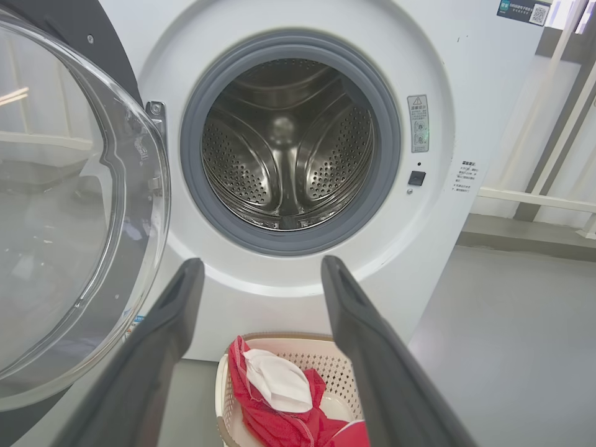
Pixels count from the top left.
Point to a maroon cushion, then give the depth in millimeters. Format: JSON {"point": null, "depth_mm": null}
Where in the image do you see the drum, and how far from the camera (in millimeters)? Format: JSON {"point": [290, 146], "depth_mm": 782}
